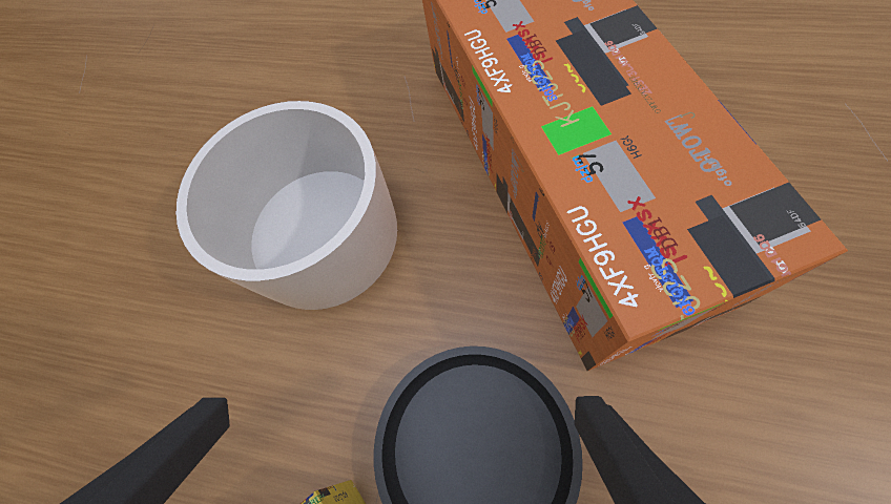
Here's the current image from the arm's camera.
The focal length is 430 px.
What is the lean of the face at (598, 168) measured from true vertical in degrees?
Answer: 90
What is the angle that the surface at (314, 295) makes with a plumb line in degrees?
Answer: 4
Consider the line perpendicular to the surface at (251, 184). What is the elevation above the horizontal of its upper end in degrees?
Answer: 4
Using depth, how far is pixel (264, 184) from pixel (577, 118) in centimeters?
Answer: 16.0
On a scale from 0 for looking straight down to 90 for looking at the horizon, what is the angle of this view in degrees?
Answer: 24
